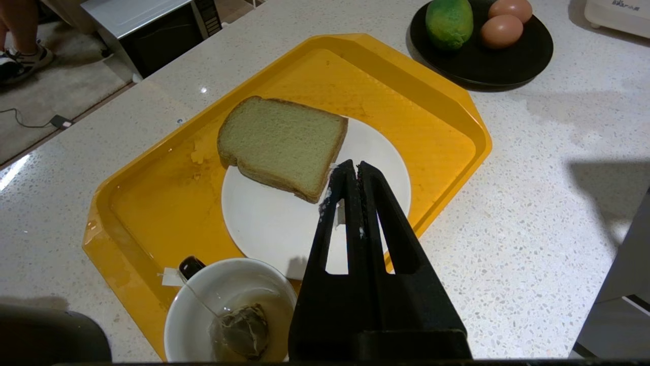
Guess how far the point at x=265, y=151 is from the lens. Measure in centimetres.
~36.8 centimetres.
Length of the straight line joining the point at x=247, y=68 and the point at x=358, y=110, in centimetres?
~17.9 centimetres.
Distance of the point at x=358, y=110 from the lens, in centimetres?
~43.7 centimetres.
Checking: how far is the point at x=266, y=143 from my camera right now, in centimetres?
~37.2 centimetres.
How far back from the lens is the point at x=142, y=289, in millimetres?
~301 millimetres.
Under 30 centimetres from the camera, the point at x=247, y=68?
No.
